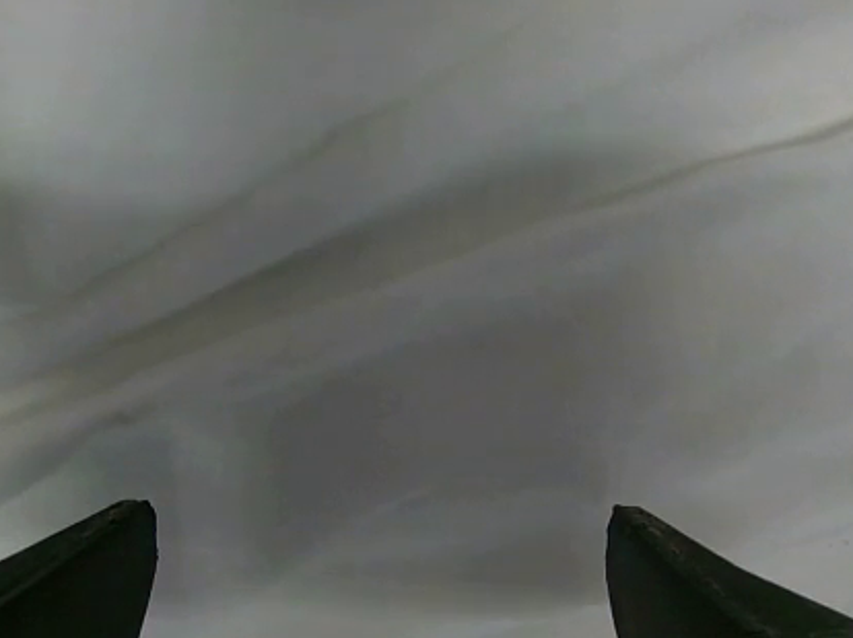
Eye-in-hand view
Q1. Is the white cloth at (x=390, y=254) at a distance of less than 11 centimetres from the tips of the gripper fingers? True or false?
A1. true

